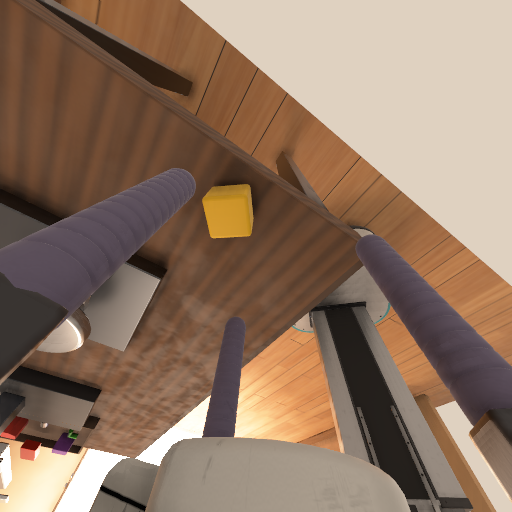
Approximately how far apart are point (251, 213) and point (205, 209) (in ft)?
0.126

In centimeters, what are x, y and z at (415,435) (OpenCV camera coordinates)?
(43.7, 49.2, 56.8)

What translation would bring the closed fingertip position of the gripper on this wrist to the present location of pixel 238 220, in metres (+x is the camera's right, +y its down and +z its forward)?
(-0.018, -0.028, 0.017)

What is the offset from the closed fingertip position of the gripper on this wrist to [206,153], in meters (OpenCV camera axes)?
(-0.044, -0.082, 0.024)

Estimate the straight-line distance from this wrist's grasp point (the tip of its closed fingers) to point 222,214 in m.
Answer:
0.046

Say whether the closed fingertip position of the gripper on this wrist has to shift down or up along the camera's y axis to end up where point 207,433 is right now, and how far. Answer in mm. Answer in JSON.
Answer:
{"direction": "down", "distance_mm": 89}

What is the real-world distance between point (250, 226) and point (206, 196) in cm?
3.9

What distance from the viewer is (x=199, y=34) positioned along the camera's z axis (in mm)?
698

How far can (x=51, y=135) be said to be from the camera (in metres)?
0.163

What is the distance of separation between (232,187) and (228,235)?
39 mm

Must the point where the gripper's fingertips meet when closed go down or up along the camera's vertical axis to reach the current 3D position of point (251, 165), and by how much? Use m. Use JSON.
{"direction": "up", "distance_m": 0.076}

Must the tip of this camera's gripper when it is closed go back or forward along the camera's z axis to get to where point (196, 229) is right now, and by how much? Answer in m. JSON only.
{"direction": "forward", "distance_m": 0.061}

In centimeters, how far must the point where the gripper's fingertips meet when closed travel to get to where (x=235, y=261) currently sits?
8.3

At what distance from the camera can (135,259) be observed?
0.214 m

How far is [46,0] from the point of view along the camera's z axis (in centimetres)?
26.9

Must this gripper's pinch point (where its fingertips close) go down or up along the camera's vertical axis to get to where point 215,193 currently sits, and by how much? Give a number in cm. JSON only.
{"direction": "up", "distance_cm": 4.8}

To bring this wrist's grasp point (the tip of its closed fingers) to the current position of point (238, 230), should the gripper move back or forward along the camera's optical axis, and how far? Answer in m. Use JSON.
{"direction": "forward", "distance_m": 0.021}

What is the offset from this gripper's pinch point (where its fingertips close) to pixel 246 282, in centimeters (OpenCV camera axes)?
(-1.5, 2.9, 9.4)

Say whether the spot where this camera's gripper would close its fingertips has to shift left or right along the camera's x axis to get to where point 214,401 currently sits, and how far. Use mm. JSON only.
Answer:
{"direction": "left", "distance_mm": 28}

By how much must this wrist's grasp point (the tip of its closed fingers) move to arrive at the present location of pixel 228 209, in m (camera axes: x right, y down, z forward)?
(-0.025, -0.035, 0.012)
